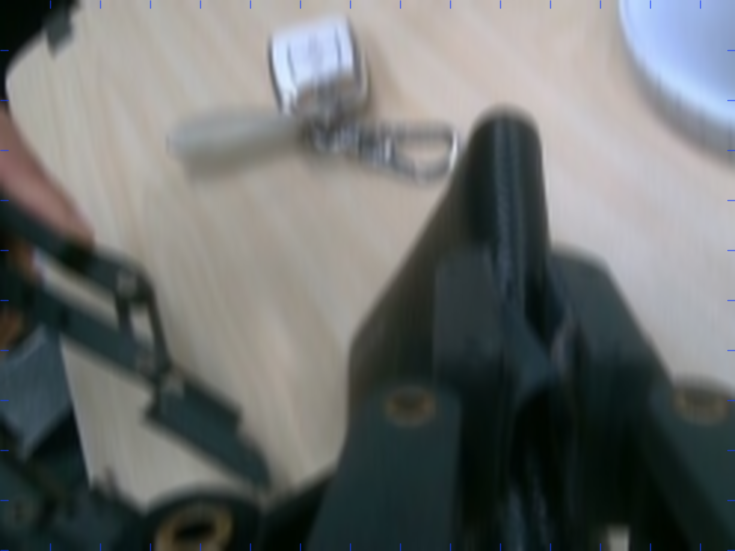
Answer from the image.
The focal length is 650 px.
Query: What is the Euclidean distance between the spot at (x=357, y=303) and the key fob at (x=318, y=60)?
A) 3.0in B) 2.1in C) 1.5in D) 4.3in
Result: D
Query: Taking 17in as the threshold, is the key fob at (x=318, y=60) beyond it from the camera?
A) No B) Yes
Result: A
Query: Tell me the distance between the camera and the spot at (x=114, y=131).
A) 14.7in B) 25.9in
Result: A
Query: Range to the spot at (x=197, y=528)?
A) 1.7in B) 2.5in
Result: B
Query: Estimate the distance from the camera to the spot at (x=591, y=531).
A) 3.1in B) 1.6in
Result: A
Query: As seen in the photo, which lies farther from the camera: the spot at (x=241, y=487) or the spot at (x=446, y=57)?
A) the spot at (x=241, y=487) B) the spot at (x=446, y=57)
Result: B
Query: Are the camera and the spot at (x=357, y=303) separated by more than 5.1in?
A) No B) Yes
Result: B
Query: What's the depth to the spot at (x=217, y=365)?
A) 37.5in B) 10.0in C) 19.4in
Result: B
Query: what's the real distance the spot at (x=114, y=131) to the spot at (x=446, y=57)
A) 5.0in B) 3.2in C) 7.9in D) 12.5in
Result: C
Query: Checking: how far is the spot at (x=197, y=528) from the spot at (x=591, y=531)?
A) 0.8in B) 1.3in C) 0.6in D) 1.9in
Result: D
